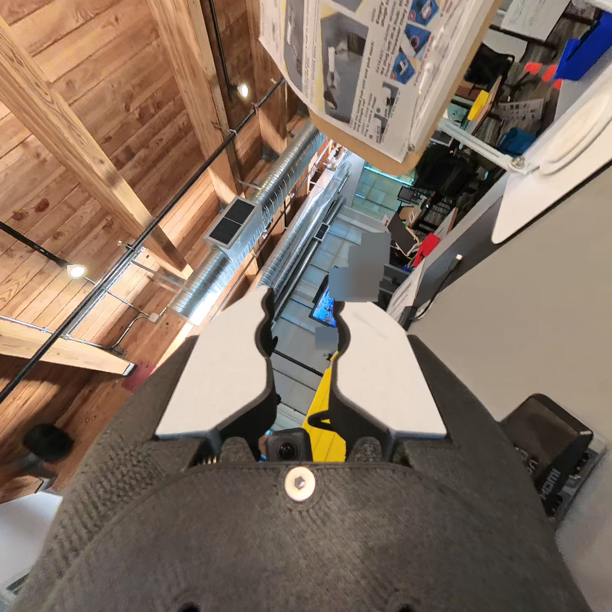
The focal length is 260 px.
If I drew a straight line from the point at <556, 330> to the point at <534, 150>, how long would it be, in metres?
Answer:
0.303 m
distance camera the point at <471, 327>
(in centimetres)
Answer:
31.5 cm
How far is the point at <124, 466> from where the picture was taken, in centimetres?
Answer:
5.6 cm
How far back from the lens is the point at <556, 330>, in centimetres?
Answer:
19.7 cm
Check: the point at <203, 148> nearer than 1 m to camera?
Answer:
no
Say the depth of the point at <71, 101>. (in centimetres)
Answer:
169.9 cm
